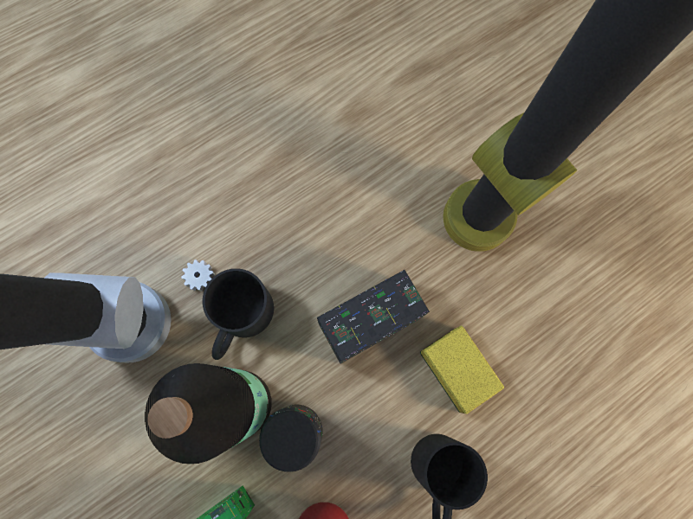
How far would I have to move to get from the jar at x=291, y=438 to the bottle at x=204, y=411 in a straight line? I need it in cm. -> Around 16.7 cm.
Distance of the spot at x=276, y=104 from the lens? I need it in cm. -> Around 81.4 cm.
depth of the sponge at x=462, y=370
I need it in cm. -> Around 69.4 cm.
